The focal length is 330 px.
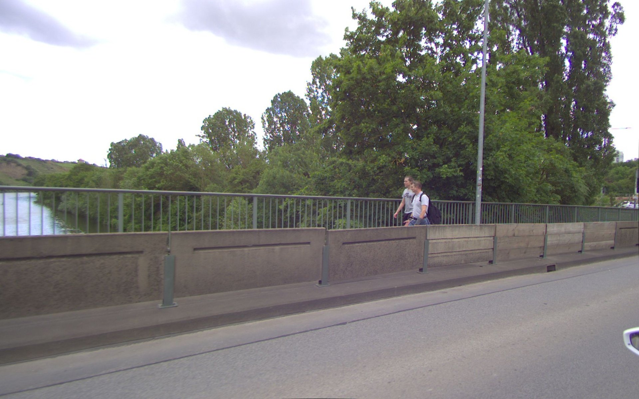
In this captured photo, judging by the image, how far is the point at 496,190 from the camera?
12.0 meters

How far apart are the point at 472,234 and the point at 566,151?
70.7 ft

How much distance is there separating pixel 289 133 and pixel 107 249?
7426 cm

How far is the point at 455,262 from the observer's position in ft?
22.1

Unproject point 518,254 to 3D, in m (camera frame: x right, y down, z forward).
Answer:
(4.83, 1.24, 8.06)

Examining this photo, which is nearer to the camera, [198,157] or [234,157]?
[234,157]

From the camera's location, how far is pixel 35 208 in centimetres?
516

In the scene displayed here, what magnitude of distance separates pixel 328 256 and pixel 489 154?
9.15 m

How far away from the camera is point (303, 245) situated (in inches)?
184

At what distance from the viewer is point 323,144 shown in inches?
1644

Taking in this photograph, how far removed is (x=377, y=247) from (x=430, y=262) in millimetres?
1328

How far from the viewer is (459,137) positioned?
11.2 metres

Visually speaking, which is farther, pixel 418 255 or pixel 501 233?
pixel 501 233

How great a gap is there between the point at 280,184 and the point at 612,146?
92.3 ft

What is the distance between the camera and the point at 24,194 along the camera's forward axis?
5.14 m

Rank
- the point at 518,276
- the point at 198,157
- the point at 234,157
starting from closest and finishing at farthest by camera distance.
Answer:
the point at 518,276 → the point at 234,157 → the point at 198,157

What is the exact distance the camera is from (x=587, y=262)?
26.9ft

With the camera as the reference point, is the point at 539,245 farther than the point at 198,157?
No

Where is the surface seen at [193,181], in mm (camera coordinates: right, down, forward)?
(-25211, -3835, 64249)

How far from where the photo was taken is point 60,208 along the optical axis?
5358 millimetres

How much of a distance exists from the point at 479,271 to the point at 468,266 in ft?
0.69

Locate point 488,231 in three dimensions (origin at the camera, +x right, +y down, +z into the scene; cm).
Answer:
(353, 61, 696)

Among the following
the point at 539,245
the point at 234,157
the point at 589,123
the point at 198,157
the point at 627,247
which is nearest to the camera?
the point at 539,245
